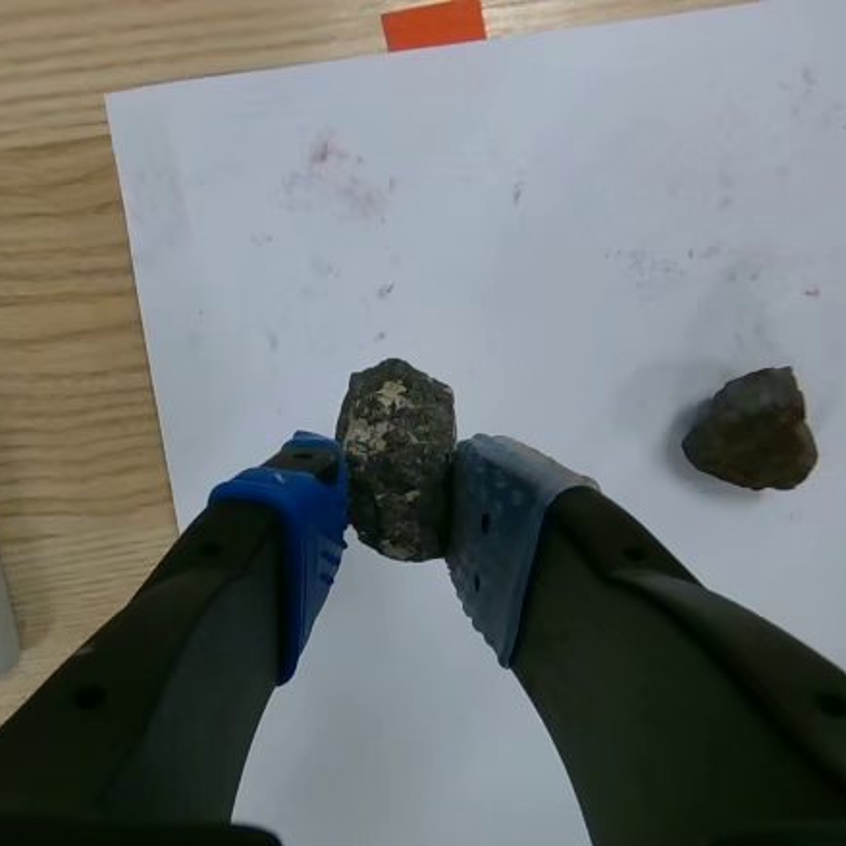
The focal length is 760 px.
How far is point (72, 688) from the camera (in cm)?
7.9
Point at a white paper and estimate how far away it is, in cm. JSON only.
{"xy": [586, 222], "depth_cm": 15.8}
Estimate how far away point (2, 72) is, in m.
0.149
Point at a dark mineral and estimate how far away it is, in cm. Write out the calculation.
Position in the image: (397, 413)
Edge pixels: (396, 359), (396, 557)
Apparent size = 557 - 359 = 198 px
Real size: about 3.7 cm
Depth = focal length * real size / apparent size = 760 * 3.7 / 198 = 14.2 cm
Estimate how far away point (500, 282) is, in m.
0.160
